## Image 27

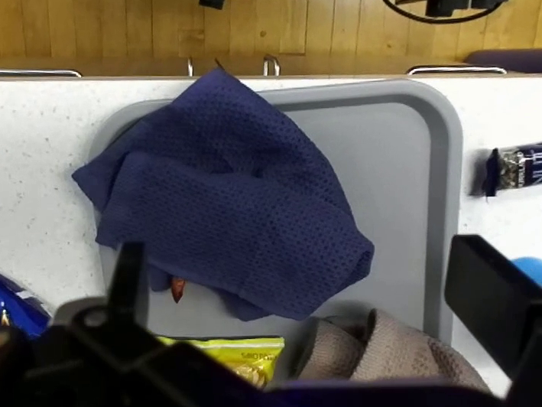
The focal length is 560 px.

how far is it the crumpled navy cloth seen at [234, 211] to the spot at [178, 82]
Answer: ~11.5 cm
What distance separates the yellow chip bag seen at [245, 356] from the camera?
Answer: ~50.1 cm
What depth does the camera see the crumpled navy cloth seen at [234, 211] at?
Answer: ~42.5 cm
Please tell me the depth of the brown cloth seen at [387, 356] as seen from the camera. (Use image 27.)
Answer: ~45.7 cm
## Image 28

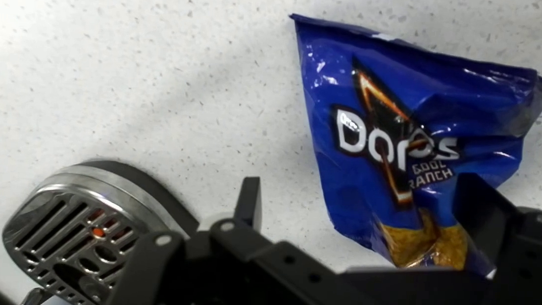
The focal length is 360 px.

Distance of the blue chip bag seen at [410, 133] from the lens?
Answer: ~14.2 cm
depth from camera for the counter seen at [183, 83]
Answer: ~23.3 cm
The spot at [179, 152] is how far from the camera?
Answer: ~27.0 cm
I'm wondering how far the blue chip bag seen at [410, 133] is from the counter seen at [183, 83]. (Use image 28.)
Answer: ~14.9 cm
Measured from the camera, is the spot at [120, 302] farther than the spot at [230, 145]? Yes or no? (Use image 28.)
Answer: no
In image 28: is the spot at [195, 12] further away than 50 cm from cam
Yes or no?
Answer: no
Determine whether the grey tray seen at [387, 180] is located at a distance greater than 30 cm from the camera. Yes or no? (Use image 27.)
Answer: yes
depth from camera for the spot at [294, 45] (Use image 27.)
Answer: ~132.9 cm
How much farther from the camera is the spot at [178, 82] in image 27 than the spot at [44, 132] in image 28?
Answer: 14.1 cm
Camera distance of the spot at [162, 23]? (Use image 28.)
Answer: ~21.3 cm
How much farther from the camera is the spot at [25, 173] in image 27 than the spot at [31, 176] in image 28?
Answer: 10.6 cm
